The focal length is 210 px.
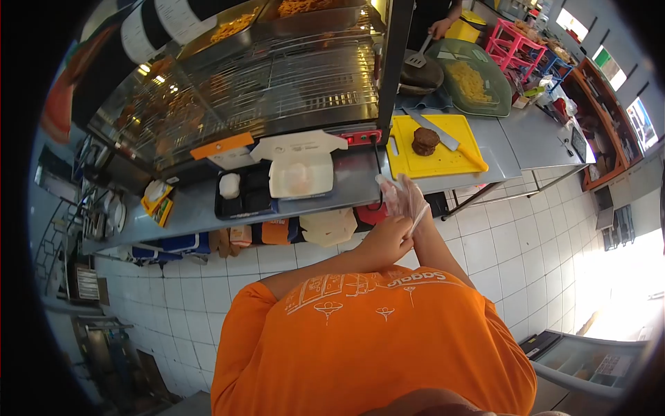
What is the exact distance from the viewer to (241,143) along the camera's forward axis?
0.509m

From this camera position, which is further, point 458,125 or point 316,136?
point 458,125

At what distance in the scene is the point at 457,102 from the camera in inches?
28.12

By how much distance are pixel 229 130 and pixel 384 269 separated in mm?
615

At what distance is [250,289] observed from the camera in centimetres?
30.7

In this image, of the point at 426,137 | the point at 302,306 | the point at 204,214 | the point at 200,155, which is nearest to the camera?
the point at 302,306

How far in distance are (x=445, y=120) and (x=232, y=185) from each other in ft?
2.560

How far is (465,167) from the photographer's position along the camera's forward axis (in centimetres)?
65.5

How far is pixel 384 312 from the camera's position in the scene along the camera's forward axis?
215mm

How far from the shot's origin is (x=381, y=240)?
0.369 metres

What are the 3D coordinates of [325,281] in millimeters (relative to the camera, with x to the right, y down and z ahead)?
(-35, 93, 252)

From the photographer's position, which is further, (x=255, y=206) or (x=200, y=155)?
(x=255, y=206)

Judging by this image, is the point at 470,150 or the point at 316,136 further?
the point at 470,150

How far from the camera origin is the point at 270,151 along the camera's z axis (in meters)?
0.582

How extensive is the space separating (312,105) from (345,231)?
2.218 ft

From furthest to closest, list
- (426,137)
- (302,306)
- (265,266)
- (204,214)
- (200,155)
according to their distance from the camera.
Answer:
(265,266), (204,214), (426,137), (200,155), (302,306)

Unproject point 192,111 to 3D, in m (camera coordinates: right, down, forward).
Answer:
(-0.532, -0.315, 0.500)

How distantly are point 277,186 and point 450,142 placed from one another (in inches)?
23.31

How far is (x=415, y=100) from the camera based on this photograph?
28.49 inches

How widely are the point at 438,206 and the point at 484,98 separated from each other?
2.778 ft

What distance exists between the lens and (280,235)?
129.9cm

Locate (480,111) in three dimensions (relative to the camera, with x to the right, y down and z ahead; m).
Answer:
(0.532, -0.399, 0.711)

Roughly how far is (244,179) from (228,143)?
0.177 m
